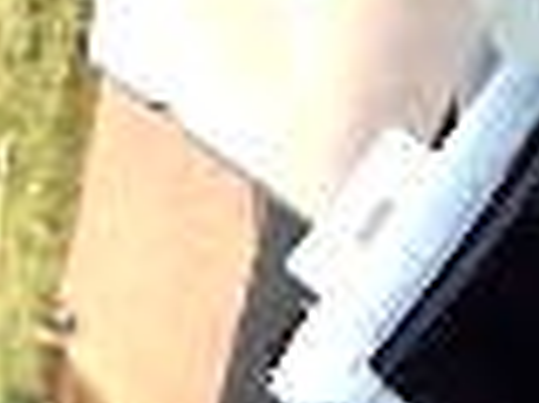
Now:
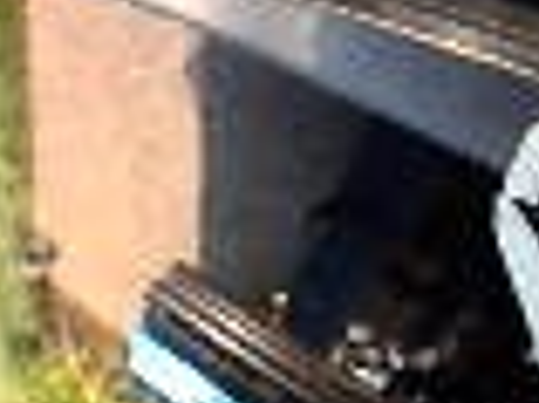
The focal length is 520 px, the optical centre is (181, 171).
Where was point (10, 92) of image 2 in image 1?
[64, 161]
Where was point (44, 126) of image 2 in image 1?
[91, 202]
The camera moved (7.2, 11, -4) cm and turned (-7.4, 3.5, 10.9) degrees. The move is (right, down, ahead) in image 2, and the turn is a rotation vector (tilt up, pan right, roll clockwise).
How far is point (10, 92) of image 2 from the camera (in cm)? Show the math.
In image 1: (64, 161)
Lens distortion: too large to triangulate
Estimated depth ≈ 175.5 cm
